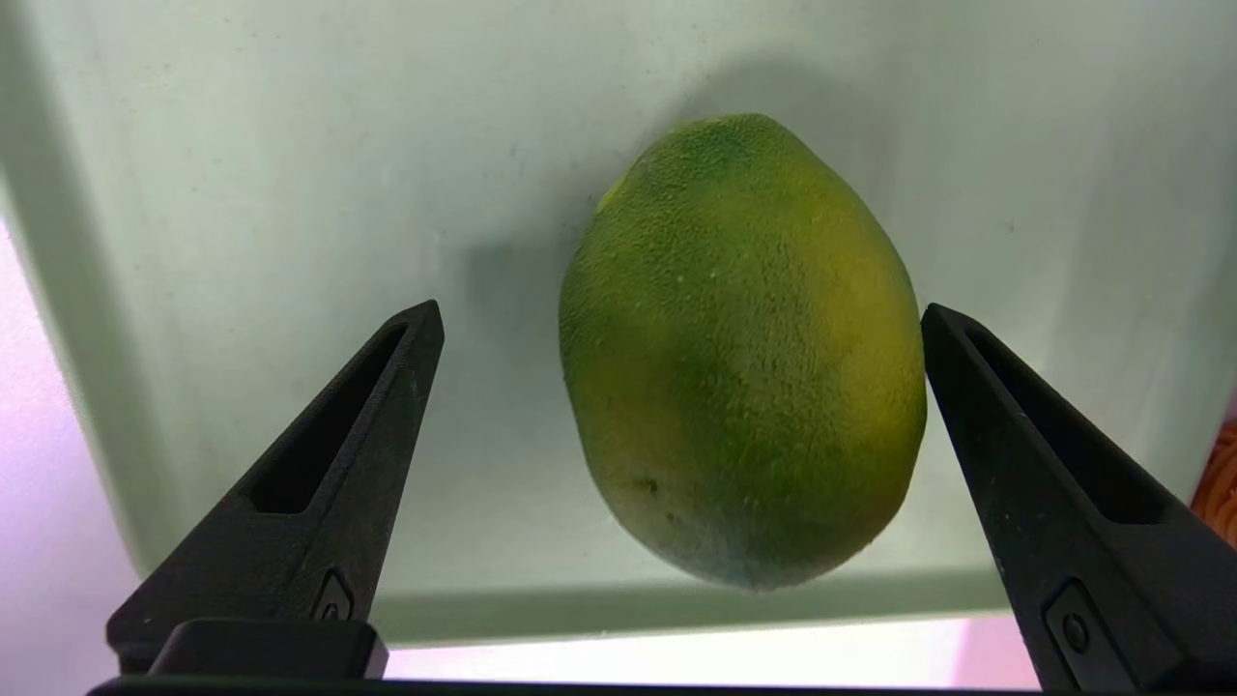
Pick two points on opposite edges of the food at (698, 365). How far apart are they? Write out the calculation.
Actual span ~ 5.4 cm
Endpoints: (570, 399), (917, 308)
Span in the image = sqrt((917 - 570)**2 + (399 - 308)**2) = 359 px
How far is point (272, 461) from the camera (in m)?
0.079
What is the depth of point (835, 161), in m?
0.138
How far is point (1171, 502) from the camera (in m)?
0.074
